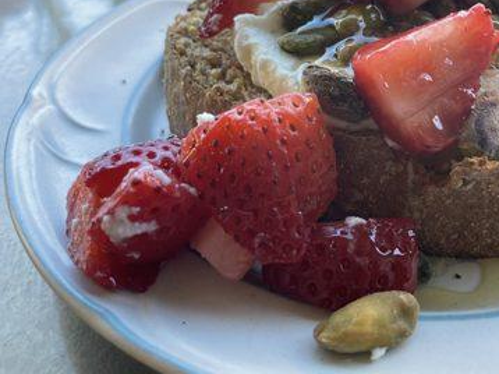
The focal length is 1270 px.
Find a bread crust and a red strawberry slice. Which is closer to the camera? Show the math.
Bread crust: at (441, 190), depth ≈ 24.5 cm
Red strawberry slice: at (265, 173), depth ≈ 22.3 cm
Compare the depths: 22.3 < 24.5
Answer: red strawberry slice
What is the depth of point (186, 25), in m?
0.287
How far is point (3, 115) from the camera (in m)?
0.309
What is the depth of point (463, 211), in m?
0.248
